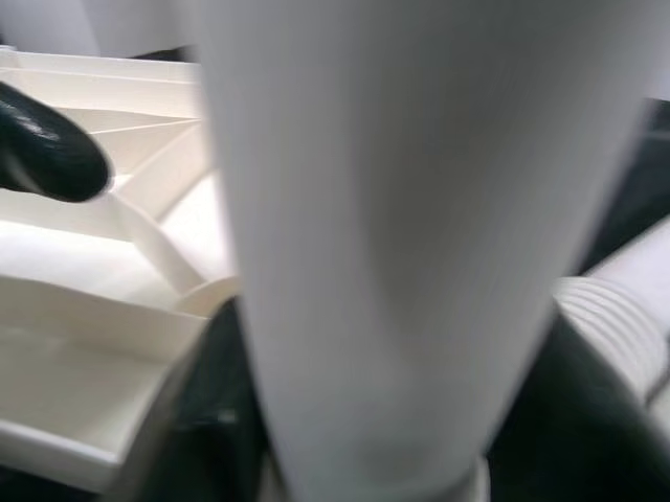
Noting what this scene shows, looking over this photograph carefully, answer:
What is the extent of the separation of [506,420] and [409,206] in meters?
0.036

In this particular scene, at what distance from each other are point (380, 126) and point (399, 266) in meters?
0.017

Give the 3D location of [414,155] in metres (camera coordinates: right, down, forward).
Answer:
(0.009, -0.010, 0.047)

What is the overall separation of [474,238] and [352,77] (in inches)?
0.94

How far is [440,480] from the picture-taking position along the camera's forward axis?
6.0 cm

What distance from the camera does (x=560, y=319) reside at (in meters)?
0.066

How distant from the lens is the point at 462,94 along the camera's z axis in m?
0.044

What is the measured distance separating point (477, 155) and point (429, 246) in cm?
1.2

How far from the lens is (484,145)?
0.153 feet

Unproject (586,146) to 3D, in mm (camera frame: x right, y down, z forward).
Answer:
(30, -12, 50)

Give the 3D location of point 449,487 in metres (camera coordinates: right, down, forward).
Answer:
(0.017, 0.035, 0.061)

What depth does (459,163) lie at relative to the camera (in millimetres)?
47

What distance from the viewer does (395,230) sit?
5.1cm

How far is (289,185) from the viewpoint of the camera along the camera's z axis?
0.053 meters

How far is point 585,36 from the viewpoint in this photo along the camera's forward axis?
4.3 cm

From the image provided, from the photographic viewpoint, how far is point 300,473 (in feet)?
0.200

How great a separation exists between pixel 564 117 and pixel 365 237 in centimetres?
2.6

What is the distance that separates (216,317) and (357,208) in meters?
0.030
